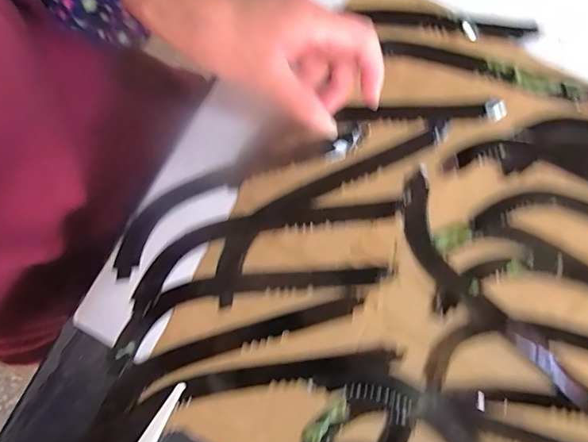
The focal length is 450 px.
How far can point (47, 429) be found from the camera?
30.7 centimetres

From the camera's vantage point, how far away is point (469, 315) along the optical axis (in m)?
0.321

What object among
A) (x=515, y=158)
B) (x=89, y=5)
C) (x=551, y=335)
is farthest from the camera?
(x=515, y=158)

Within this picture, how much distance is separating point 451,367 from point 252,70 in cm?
23.7

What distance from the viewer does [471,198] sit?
344 millimetres

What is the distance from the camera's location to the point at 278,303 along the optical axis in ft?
1.055

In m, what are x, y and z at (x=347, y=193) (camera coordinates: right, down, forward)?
(0.040, -0.021, 0.340)

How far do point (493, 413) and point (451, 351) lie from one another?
47 mm

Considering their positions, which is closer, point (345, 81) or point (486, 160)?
point (345, 81)

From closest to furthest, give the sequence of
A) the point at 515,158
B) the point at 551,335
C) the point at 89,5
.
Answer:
the point at 89,5 < the point at 551,335 < the point at 515,158

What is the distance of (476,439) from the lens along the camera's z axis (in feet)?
0.981

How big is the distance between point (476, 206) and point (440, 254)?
0.047 metres

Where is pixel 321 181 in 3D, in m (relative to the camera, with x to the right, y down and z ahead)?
(0.021, -0.030, 0.342)

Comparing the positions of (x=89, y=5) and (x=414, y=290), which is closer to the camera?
(x=89, y=5)

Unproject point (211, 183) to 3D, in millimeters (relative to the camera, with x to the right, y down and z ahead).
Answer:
(-64, -29, 346)

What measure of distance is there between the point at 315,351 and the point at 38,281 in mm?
222

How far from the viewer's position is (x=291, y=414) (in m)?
0.304

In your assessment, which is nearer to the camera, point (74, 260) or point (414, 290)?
point (414, 290)

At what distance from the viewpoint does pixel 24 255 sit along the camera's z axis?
0.310 m

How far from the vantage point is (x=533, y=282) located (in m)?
0.327

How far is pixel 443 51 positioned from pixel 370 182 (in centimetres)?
12.2

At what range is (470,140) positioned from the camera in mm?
351
